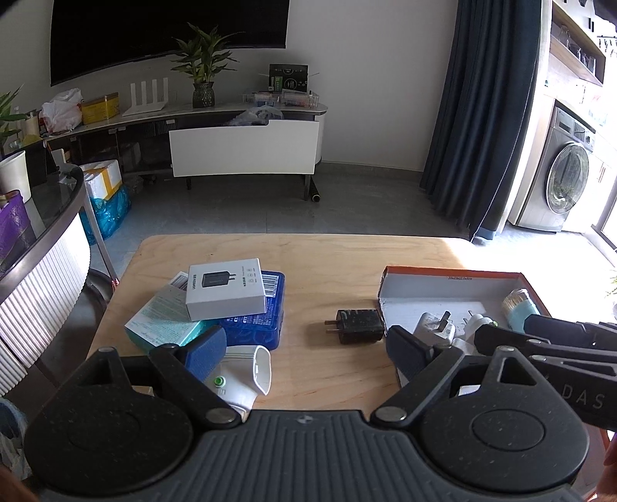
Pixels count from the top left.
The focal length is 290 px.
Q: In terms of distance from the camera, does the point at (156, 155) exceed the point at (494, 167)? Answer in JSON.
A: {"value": true}
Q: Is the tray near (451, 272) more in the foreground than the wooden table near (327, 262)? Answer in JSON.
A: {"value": true}
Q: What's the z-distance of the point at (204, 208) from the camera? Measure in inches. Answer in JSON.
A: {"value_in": 47.3}
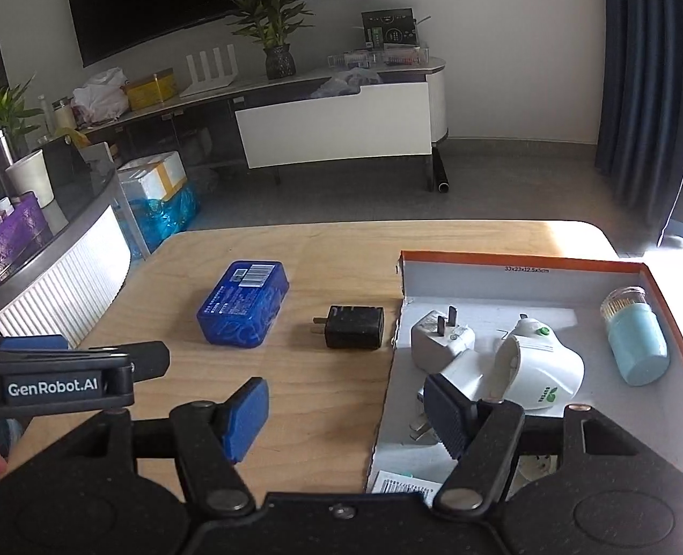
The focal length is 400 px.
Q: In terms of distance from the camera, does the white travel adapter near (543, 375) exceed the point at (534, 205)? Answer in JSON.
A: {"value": false}
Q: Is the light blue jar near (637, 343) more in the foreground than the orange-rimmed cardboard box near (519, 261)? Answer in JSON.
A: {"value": true}
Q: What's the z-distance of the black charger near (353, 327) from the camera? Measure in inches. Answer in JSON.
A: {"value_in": 12.0}
